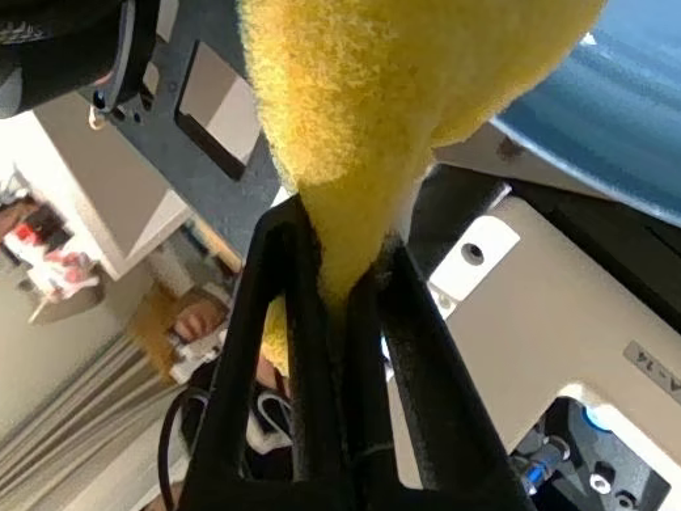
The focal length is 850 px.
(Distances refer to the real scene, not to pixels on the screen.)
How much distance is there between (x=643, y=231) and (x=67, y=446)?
4372 mm

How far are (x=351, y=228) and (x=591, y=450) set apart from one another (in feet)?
1.079

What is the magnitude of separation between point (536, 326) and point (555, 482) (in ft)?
0.435

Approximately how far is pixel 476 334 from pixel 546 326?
0.094 feet

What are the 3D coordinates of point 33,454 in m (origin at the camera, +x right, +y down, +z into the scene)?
(-1.628, 1.050, 4.305)

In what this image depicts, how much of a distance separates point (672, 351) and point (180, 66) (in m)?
0.266

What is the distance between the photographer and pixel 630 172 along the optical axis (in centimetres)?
19.5

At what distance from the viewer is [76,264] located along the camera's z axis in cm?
162.6

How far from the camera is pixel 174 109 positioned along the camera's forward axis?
0.453 m

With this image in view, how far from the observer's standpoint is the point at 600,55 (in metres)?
0.199

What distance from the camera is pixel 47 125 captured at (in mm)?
1369

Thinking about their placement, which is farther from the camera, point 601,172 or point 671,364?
point 671,364

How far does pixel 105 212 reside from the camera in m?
1.543

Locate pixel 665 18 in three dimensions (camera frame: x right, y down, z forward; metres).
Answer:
(0.067, -0.049, 0.186)

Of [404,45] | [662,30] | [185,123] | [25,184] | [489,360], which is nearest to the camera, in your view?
[404,45]

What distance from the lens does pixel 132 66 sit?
436mm

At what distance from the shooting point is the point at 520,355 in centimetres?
32.3

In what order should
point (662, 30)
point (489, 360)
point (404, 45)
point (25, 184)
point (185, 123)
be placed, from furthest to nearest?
point (25, 184) → point (185, 123) → point (489, 360) → point (662, 30) → point (404, 45)

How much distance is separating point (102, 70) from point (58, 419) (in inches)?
169.14

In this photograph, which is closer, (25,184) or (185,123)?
(185,123)

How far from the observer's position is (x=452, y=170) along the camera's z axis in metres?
0.366

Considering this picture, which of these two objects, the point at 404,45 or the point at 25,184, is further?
the point at 25,184

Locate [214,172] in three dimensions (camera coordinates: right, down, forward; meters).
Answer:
(-0.069, -0.045, 0.451)
